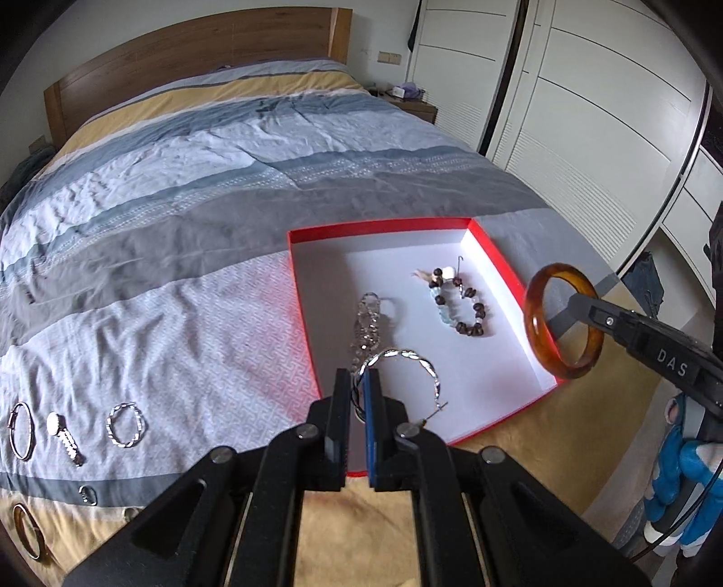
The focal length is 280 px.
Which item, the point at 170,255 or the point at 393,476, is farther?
the point at 170,255

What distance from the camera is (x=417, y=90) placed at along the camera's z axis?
1330 millimetres

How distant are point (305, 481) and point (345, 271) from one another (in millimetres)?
222

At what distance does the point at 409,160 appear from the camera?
0.48 metres

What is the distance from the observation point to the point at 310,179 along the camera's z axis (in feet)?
1.26

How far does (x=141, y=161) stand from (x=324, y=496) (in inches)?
28.87

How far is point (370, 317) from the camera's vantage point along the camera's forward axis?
23.9cm

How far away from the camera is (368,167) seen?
0.43 meters

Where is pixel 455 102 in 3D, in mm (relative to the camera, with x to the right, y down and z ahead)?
(563, -1160, 1210)

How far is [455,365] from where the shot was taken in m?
0.23

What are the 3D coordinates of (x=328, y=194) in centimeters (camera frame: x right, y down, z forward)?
(-3.9, -14.8, 35.6)

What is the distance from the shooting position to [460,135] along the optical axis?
4.254 feet

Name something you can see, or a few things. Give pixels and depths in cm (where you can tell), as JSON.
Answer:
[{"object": "striped bedspread", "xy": [181, 226], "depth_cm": 29.7}, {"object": "small ring", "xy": [87, 493]}, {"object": "brown bangle", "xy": [28, 533]}, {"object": "twisted ring", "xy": [125, 425]}, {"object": "tray", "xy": [493, 258], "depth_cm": 26.8}, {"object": "small watch", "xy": [63, 436]}]

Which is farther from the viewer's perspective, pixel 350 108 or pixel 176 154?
pixel 350 108

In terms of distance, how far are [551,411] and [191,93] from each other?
1425 millimetres

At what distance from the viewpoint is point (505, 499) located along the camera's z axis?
4.3 cm

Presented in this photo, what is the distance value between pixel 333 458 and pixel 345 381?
0.138 feet

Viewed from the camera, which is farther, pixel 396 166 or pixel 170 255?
pixel 396 166
